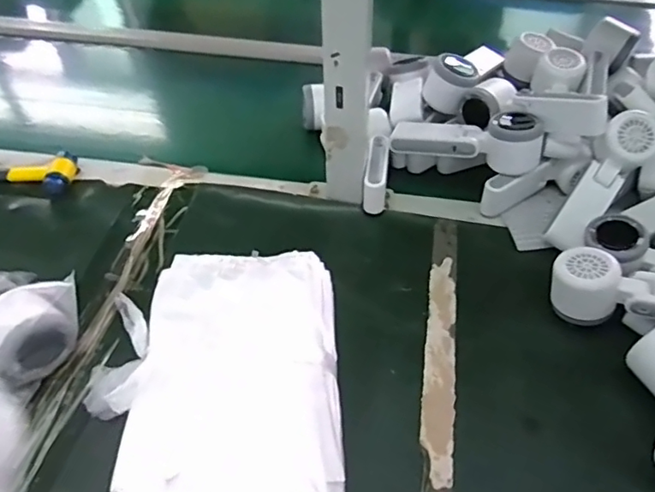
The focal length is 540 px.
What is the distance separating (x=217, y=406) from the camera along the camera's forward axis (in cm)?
40.3

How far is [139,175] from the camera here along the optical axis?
2.143ft

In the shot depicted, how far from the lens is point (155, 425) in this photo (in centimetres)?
39.5

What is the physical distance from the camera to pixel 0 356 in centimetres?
43.9

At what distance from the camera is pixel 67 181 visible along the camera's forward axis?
0.639 m

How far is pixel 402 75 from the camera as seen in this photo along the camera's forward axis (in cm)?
73.2

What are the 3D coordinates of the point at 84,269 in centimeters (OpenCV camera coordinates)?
(-24.1, 2.3, 55.7)

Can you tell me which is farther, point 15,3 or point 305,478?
point 15,3

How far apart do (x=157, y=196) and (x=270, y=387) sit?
0.307 metres

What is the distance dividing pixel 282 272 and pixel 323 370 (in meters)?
0.102

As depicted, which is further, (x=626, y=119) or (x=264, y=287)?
(x=626, y=119)

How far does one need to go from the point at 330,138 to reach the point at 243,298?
192mm

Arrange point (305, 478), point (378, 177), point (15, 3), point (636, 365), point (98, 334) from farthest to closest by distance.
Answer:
point (15, 3) → point (378, 177) → point (98, 334) → point (636, 365) → point (305, 478)

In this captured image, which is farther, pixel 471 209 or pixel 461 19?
pixel 461 19

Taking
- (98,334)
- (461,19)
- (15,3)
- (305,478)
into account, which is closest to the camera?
(305,478)

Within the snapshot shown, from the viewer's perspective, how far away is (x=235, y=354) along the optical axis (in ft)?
1.408

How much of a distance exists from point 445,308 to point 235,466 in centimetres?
24.4

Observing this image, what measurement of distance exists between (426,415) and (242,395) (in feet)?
0.501

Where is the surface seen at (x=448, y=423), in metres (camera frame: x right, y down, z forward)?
(0.100, 0.146, 0.440)

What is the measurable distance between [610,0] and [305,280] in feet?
3.236

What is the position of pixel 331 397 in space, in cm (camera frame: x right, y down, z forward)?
(0.4, 11.8, 42.5)

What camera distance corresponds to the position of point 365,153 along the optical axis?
0.606 metres

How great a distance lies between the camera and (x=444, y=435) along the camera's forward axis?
0.433 metres
